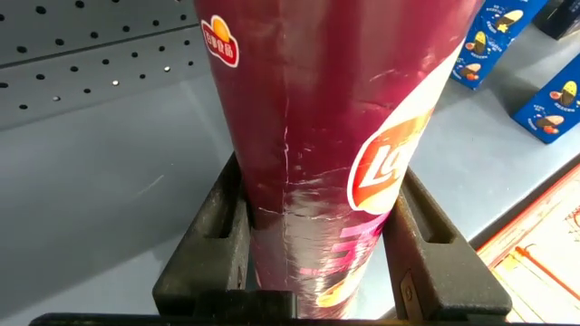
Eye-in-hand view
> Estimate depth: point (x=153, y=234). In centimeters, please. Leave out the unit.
21.3
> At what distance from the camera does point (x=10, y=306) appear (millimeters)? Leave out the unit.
177
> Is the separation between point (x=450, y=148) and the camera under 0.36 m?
Yes
